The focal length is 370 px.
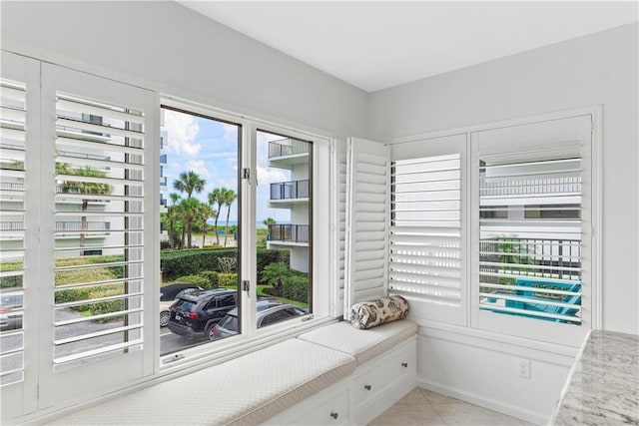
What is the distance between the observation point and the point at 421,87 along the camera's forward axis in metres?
3.07

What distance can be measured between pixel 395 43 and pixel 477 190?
121 centimetres

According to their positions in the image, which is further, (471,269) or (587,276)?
(471,269)

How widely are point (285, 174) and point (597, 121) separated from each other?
206 cm

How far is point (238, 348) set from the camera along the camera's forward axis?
2.27 metres

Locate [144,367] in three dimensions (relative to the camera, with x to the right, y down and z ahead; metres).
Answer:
(-0.85, 0.75, 1.81)

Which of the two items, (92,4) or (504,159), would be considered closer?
(92,4)

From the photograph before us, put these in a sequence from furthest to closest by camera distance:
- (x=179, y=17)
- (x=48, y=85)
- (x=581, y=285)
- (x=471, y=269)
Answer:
(x=471, y=269) > (x=581, y=285) > (x=179, y=17) > (x=48, y=85)

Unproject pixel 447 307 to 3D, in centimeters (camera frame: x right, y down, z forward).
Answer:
(101, 74, 292)

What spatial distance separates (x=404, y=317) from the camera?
10.1 feet

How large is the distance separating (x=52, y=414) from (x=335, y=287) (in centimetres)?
189

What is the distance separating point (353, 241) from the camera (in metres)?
2.93

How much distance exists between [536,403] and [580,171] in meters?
1.57

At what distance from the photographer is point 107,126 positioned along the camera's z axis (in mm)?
1712

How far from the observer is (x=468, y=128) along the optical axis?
283cm

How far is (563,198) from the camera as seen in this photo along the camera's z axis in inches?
94.7

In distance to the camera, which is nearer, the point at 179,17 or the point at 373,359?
the point at 179,17

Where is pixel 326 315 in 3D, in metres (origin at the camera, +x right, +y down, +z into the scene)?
(0.06, 0.82, 2.96)

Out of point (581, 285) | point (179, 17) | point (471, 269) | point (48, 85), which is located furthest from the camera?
point (471, 269)

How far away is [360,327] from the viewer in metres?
2.77

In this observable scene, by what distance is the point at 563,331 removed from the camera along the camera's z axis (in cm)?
242

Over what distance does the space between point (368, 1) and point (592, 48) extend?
1492 millimetres

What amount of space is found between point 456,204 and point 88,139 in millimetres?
2436
